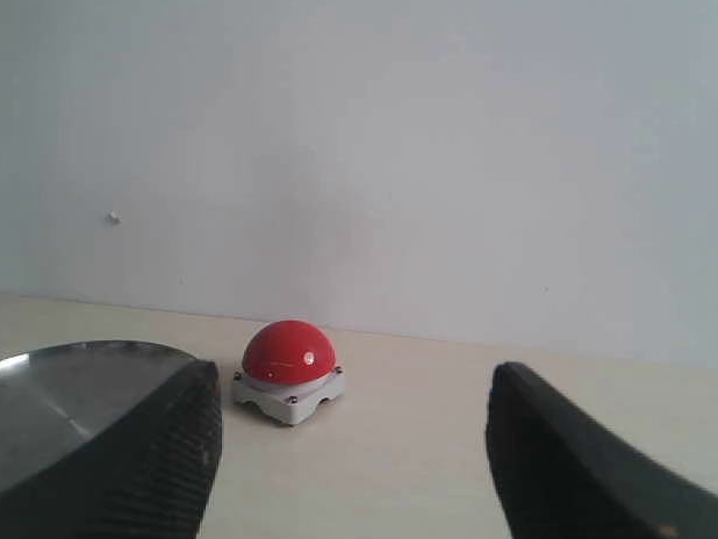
> need distance the surface at (351, 281) to the surface at (281, 287)
Round it.
4 in
> Tell me whether the surface at (281, 287) is closer to the camera than the red button @ (288, 351).
no
> Estimate the camera's range to the surface at (117, 63). Round it.
26 in
> Depth to the surface at (647, 509), please. Round it.
3 in
> Give the depth of the surface at (107, 389) relative to the camera. Round it.
23 in
